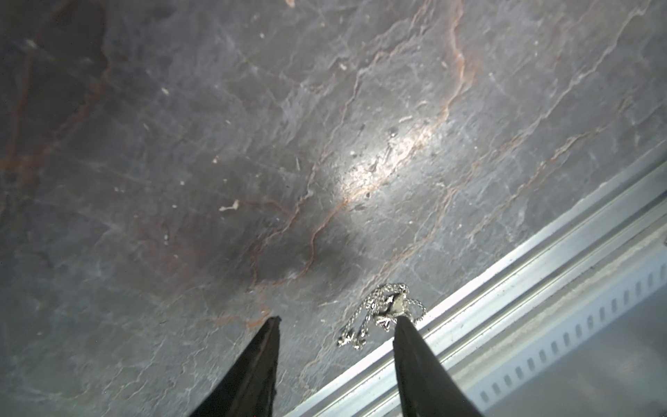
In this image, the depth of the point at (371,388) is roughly 15.0 cm.
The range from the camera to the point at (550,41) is 10.3 cm.
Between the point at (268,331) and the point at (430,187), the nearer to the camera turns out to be the point at (268,331).
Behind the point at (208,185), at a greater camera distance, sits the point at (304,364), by 4.0 cm.
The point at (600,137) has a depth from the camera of 12.5 cm.
